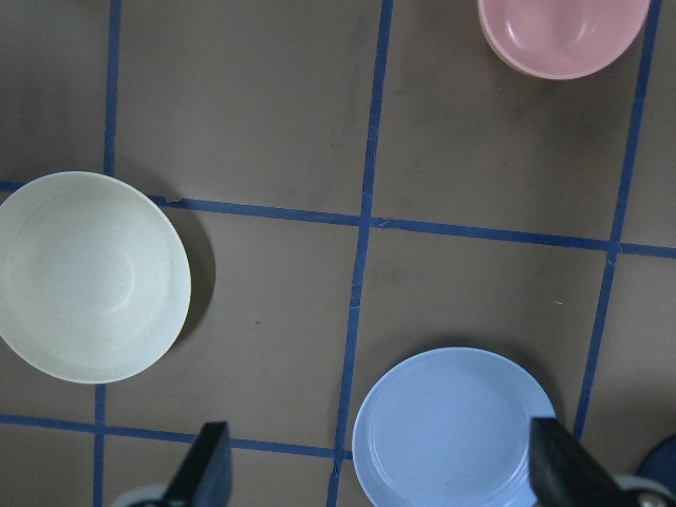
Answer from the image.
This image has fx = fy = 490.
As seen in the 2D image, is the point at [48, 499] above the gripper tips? no
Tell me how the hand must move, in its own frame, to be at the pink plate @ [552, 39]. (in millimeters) right by 175 mm, up by 215 mm and forward by 298 mm
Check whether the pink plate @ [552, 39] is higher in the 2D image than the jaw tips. yes
